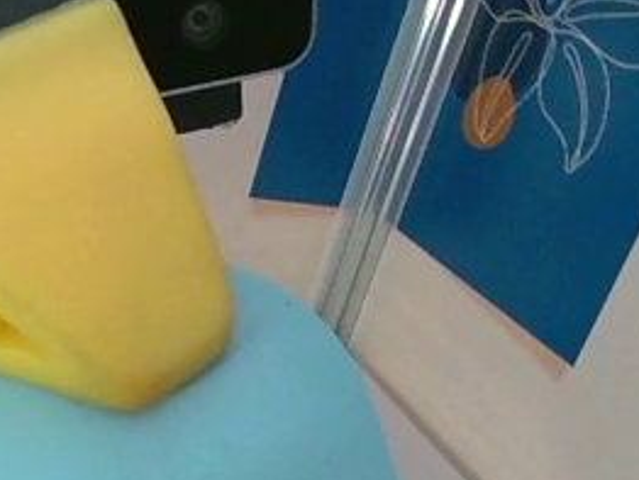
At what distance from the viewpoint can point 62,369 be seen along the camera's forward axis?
0.253 feet

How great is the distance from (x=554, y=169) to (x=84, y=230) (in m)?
0.726

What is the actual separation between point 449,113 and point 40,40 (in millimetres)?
819

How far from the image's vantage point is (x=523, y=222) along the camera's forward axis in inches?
31.25

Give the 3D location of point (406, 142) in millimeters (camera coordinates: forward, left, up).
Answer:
(904, -76, 87)

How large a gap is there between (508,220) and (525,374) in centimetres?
12.5

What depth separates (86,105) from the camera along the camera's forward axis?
0.079 meters

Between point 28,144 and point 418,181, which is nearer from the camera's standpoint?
point 28,144

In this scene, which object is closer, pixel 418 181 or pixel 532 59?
pixel 532 59

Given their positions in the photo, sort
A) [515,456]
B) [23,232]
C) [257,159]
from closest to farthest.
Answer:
[23,232] < [515,456] < [257,159]

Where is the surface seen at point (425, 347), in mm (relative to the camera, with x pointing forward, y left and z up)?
(876, -93, -97)

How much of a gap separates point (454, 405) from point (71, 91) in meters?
0.785

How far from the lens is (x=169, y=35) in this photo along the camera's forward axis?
0.165m

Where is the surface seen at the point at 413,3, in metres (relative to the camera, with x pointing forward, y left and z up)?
(0.861, -0.077, 0.200)

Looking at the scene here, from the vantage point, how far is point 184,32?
0.166 meters

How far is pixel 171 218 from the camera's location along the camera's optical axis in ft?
0.266

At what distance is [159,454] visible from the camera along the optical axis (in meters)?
0.079

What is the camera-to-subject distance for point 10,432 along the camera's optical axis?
7.9 centimetres

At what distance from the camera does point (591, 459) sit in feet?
2.332

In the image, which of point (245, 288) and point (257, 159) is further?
point (257, 159)

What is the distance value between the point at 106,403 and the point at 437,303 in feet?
2.627

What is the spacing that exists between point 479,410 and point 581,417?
10.7cm

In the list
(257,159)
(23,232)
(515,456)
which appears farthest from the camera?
(257,159)
